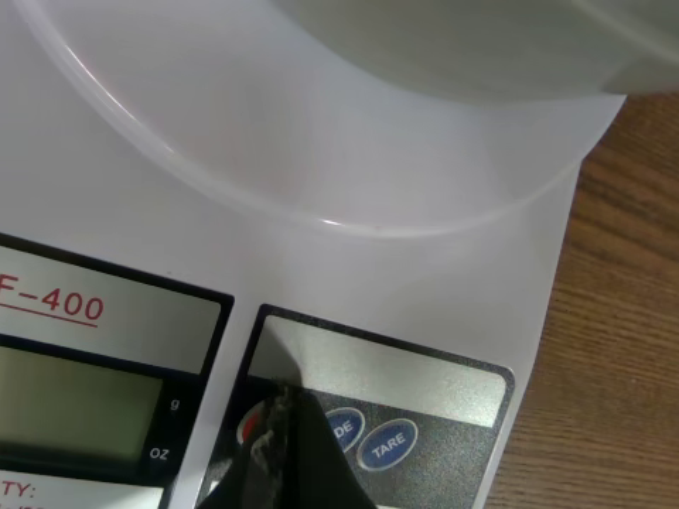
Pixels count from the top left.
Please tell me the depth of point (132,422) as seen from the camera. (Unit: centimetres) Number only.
8.7
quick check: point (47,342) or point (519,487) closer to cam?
point (47,342)
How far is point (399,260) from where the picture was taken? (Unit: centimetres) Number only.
10.6
